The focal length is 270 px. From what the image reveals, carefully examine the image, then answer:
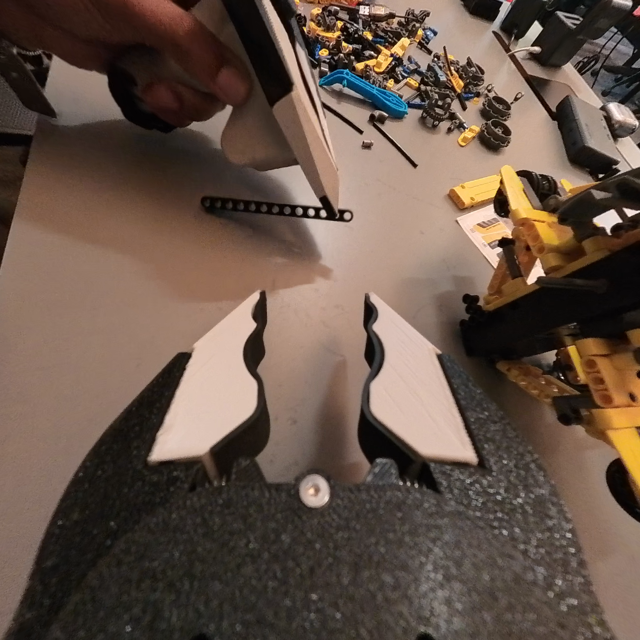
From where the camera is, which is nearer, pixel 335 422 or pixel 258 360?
pixel 258 360

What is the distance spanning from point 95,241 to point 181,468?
166 mm

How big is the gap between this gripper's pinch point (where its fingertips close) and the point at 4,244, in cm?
18.6

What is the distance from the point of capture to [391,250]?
0.719ft

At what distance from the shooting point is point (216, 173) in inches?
8.00

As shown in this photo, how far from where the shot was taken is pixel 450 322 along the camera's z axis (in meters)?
0.21

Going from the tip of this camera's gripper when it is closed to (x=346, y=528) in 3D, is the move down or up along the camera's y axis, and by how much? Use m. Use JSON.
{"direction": "down", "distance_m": 0.051}

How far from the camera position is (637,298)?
0.370ft

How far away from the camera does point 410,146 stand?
11.04 inches

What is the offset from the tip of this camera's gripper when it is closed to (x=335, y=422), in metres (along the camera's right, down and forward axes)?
(0.009, 0.074, 0.004)

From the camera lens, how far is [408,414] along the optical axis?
72mm

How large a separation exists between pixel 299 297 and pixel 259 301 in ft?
0.20

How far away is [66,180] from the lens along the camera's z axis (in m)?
0.17

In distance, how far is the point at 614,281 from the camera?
0.12 meters

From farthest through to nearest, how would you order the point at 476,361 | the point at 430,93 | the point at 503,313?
the point at 430,93 > the point at 476,361 > the point at 503,313

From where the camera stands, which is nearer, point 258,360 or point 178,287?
point 258,360

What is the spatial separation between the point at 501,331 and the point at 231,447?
0.17 metres

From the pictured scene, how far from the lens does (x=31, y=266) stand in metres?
0.15

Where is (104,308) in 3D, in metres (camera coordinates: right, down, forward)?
(-0.120, -0.007, 0.149)

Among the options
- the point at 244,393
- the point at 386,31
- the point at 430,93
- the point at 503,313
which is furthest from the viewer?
the point at 386,31

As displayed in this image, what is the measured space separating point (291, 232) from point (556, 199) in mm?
167

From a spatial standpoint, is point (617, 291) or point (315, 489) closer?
point (315, 489)

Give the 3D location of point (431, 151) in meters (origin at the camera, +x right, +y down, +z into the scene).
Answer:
(0.119, -0.180, 0.286)

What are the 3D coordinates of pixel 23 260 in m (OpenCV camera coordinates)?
(-0.163, -0.033, 0.147)

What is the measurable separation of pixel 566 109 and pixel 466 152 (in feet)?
0.76

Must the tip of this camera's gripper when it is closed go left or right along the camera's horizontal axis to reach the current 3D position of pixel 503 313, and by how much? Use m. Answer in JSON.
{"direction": "right", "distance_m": 0.116}
